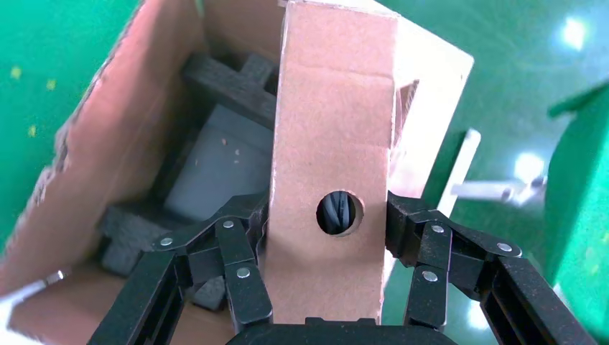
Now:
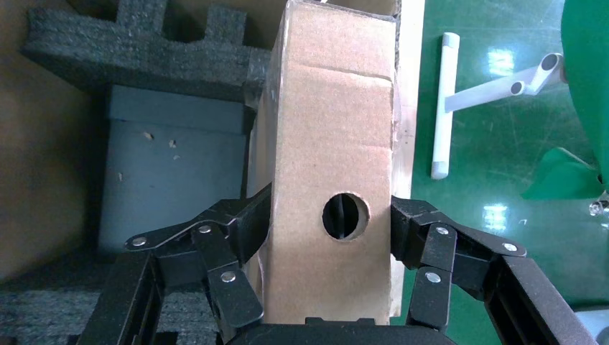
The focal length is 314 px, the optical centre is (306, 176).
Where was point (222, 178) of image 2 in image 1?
[262, 187]
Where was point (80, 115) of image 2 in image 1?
[186, 114]
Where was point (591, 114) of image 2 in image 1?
[555, 234]
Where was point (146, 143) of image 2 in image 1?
[220, 146]
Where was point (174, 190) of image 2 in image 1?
[226, 184]
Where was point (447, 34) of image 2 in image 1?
[470, 130]
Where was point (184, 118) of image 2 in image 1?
[253, 139]
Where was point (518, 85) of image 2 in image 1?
[509, 192]
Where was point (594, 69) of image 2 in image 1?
[565, 200]
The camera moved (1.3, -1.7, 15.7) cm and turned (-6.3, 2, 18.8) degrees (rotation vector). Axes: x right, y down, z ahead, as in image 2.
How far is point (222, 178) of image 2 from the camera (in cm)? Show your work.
In image 1: (262, 187)
Lens distortion: small
Without the rotation = (262, 187) rotated by (6.3, -2, -18.8) degrees = (251, 168)
Disparity in x = 251 − 222 = 29 px
Pixels from centre = 251 − 306 = -55 px
Depth = (focal length × move right − pixels from centre × move ahead) ÷ disparity = (314 × 1.3 − (-55) × 15.7) ÷ 29 = (408.2 − (-863.5)) ÷ 29 = 1271.7 ÷ 29 = 43.9 cm
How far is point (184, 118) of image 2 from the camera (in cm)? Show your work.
In image 1: (253, 139)
Lens distortion: small
Without the rotation = (253, 139) rotated by (6.3, -2, -18.8) degrees = (226, 125)
Disparity in x = 226 − 184 = 42 px
Pixels from centre = 226 − 306 = -80 px
Depth = (focal length × move right − pixels from centre × move ahead) ÷ disparity = (314 × 1.3 − (-80) × 15.7) ÷ 42 = (408.2 − (-1256)) ÷ 42 = 1664.2 ÷ 42 = 39.6 cm
